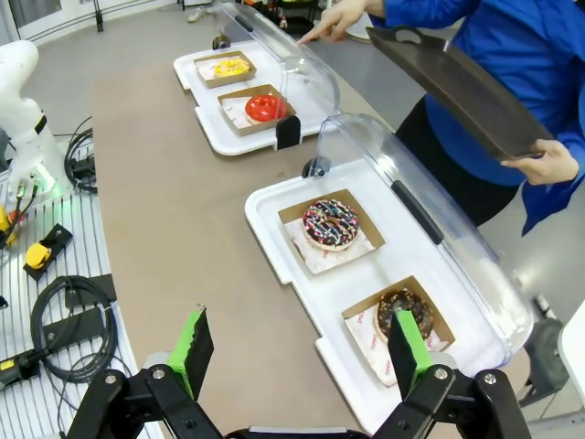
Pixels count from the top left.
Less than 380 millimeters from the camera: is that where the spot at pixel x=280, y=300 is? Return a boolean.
false
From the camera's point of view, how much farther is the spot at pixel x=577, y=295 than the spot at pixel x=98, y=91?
around 831 millimeters
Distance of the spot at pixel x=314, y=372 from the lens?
around 444 millimeters
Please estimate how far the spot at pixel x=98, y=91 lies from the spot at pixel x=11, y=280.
around 560 millimeters
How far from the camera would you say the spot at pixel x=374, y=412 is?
around 405 millimeters
